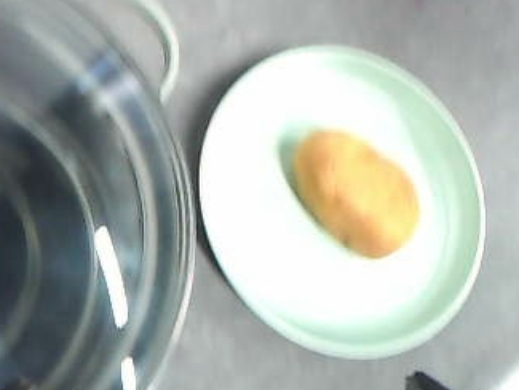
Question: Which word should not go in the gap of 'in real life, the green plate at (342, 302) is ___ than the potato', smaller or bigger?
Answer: smaller

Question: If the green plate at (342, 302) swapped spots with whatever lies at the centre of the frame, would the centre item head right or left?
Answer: right

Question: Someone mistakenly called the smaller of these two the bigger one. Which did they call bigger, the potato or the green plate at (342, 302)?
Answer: the potato

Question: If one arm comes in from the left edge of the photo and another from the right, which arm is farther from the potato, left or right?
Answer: left

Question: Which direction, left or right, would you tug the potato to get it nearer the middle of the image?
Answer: left

